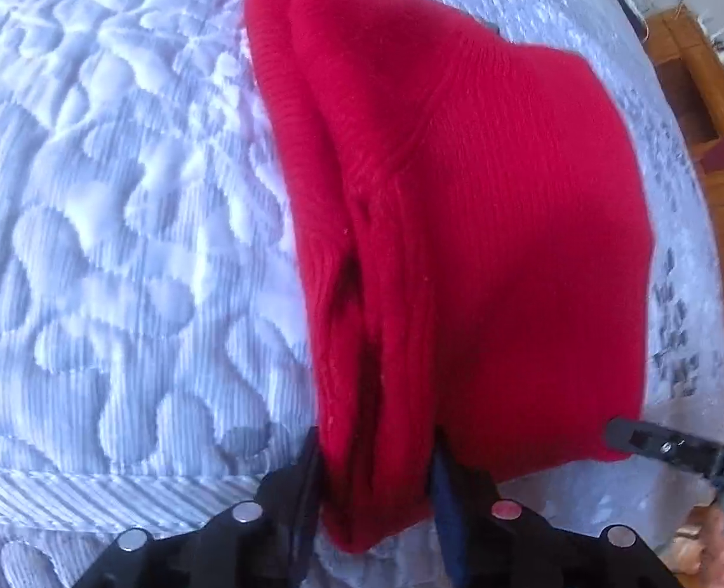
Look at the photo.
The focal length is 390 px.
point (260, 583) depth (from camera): 5.8 cm.
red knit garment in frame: Yes.
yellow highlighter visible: No.
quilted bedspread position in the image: (75, 211)
